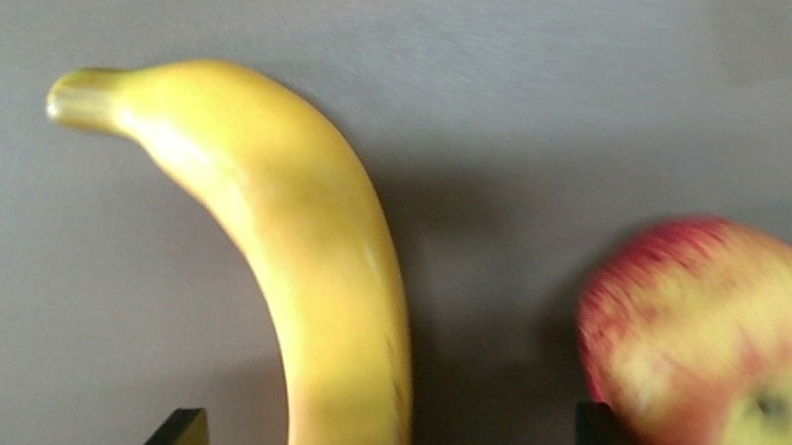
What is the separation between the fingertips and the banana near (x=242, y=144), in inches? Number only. 3.3
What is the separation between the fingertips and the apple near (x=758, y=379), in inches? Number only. 3.5
